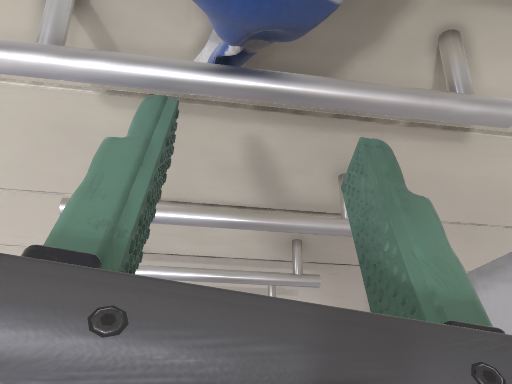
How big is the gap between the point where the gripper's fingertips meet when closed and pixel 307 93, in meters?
0.037

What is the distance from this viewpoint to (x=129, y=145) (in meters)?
0.115

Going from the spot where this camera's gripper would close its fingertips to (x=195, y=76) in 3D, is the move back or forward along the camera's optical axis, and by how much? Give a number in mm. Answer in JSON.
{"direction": "forward", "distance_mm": 18}

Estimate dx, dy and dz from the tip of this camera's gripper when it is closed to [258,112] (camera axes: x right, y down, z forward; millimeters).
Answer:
(-1, -29, 110)

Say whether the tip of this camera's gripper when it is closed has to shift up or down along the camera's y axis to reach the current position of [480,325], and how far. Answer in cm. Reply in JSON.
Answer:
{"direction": "down", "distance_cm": 4.0}

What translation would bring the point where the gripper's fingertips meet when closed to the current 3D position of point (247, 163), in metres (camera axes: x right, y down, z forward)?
(-0.008, -0.004, 0.162)

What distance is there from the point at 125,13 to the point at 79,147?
0.403ft

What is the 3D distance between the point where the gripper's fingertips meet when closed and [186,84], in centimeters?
4.1

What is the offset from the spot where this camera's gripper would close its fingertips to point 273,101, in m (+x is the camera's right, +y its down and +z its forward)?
(0.004, -0.019, 0.027)

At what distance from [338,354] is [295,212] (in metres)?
0.329

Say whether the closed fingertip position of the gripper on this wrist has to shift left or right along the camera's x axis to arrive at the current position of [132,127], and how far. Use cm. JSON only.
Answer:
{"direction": "left", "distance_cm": 3.5}

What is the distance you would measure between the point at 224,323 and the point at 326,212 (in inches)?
13.09

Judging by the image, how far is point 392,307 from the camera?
0.103m

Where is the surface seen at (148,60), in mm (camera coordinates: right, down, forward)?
(-38, -46, 169)

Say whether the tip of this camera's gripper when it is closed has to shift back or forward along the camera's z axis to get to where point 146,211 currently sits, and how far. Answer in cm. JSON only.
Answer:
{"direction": "back", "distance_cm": 4.9}

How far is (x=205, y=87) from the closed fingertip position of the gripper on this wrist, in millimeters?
37

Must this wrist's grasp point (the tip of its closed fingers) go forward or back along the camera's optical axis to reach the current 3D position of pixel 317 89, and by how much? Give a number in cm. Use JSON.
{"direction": "forward", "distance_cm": 2.5}

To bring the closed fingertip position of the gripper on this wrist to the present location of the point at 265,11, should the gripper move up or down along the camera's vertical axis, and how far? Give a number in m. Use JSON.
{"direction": "up", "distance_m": 0.034}

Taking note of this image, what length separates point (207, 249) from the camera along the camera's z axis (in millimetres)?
477

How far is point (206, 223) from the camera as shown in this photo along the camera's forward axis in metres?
0.295
